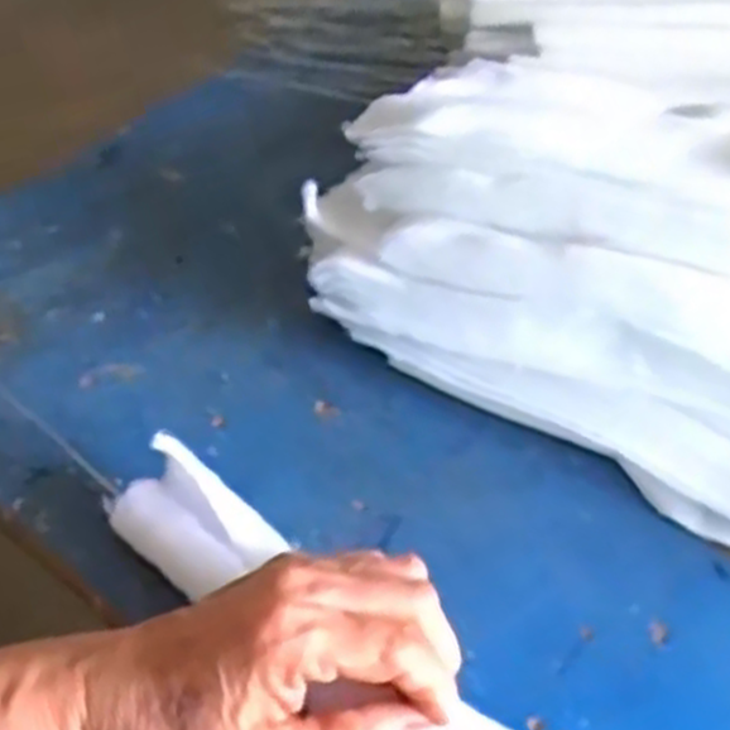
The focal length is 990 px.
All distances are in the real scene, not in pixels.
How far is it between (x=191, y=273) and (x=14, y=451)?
0.447 feet

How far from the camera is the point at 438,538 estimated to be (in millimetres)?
408

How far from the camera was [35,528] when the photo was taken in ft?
1.412

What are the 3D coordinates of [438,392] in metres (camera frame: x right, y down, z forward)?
(0.034, 0.012, 0.461)

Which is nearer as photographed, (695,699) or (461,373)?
(695,699)

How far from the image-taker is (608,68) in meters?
0.560

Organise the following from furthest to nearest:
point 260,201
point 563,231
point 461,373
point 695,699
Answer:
point 260,201 → point 461,373 → point 563,231 → point 695,699

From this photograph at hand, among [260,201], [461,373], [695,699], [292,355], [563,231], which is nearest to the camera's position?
[695,699]

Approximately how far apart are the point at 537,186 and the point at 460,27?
25.3 cm

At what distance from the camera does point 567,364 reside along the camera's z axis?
406mm

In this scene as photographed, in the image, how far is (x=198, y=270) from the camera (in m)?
0.537

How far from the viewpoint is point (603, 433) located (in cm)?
41.2

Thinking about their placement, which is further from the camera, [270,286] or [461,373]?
[270,286]

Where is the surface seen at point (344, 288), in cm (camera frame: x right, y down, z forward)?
(-1.0, -3.5, 45.0)

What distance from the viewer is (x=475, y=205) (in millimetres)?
420

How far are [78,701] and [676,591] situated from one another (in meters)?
0.223

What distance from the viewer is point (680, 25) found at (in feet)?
1.857

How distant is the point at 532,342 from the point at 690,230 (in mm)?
77

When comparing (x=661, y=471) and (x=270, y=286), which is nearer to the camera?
(x=661, y=471)

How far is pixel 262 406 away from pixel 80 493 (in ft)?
0.294

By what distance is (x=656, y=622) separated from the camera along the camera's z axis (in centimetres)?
38.2

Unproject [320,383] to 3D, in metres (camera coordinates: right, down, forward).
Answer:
(-0.022, 0.008, 0.477)

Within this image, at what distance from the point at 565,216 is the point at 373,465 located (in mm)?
135
